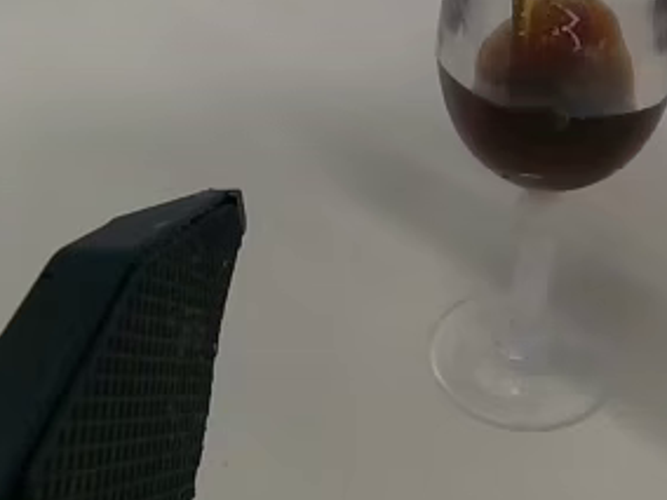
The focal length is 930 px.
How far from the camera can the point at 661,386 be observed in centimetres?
32.2

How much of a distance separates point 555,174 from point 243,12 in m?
0.33

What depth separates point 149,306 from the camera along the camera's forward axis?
80 mm

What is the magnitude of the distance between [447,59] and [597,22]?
47 millimetres

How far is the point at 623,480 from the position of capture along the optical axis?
0.967 ft

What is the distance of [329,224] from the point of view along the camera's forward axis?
0.40 metres

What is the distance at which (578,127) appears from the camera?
0.25 metres

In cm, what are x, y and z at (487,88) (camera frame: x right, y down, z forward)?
(4.3, -4.5, 25.2)

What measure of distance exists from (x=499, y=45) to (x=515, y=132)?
2.5cm

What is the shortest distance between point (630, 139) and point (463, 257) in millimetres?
130

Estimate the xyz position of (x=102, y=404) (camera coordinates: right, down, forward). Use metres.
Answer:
(-0.016, 0.011, 0.072)

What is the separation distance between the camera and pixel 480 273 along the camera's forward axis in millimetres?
369

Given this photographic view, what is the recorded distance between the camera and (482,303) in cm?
35.7

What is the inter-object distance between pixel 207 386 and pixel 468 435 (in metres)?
0.23

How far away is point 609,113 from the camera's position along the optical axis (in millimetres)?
247

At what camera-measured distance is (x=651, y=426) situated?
1.016ft

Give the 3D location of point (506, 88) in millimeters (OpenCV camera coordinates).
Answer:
(47, -44, 248)
